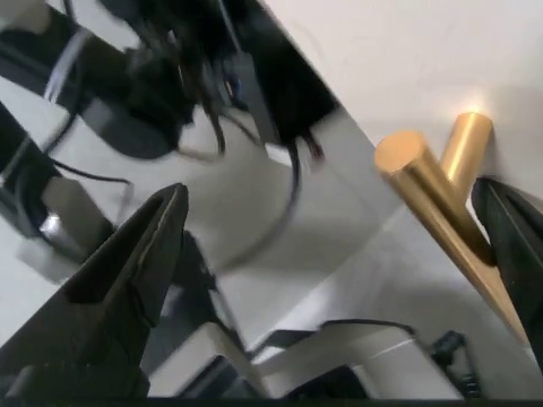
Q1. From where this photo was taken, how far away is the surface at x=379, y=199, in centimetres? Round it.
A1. About 83 cm.

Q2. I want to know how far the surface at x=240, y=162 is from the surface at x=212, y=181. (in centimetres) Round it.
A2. About 6 cm.

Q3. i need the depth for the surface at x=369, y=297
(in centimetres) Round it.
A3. About 85 cm.

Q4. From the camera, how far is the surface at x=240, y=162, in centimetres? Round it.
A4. About 70 cm.

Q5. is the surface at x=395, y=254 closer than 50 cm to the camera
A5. No.

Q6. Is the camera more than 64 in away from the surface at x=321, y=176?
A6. No.

